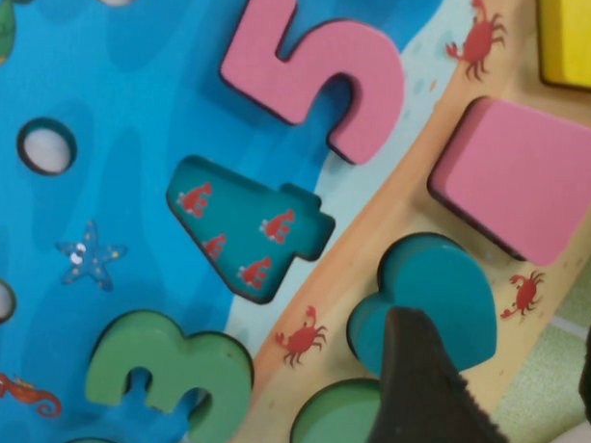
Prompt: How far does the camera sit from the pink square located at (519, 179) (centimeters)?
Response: 13.0 centimeters.

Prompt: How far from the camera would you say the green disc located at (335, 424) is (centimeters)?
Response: 14.3 centimeters.

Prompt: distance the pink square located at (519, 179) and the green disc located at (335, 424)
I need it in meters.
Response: 0.072 meters.

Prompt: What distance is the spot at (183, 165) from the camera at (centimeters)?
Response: 13.3 centimeters.

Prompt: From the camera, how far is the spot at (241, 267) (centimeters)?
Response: 14.0 centimeters.

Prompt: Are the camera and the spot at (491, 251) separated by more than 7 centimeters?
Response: Yes.

